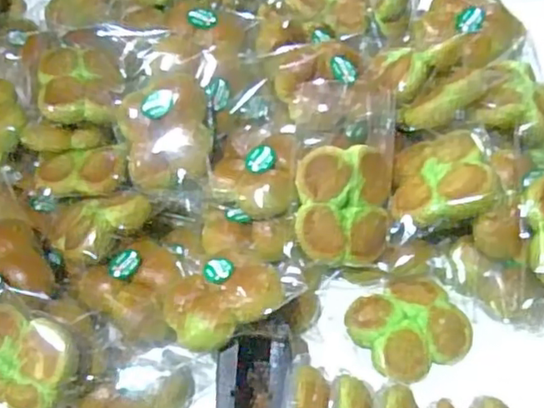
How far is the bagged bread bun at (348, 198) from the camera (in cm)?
66.9
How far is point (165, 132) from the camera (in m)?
0.66
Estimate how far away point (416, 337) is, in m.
0.65
